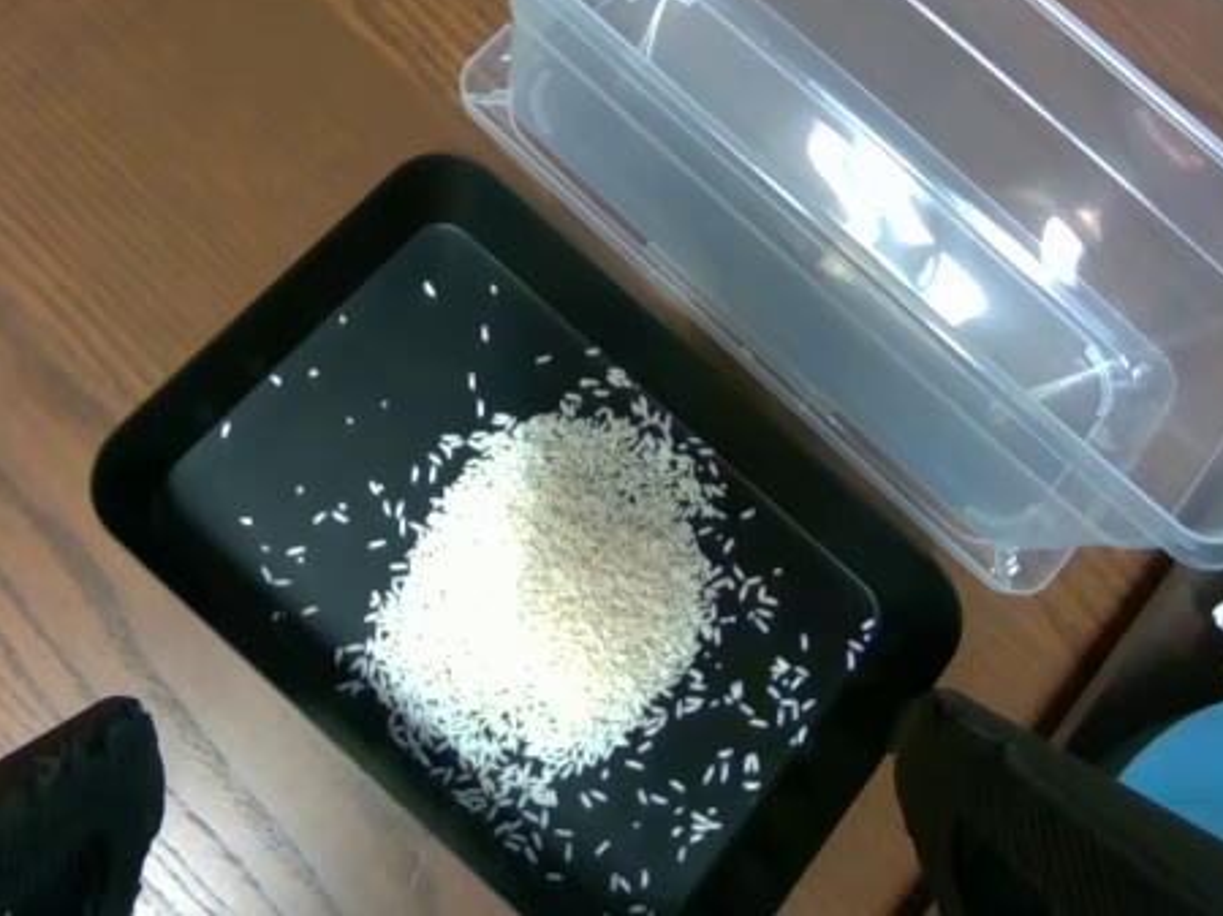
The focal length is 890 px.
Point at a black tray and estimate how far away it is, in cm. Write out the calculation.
Location: (373, 316)
Edges: (250, 304), (829, 831)
Apparent span = sqrt((829 - 250)^2 + (831 - 304)^2) = 783 px
Actual span ≈ 28.4 cm
Distance from the camera = focal length * actual span / apparent span = 890 * 28.4 / 783 = 32.3 cm
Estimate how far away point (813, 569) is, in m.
0.355
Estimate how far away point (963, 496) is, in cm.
34.5
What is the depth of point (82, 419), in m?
0.336
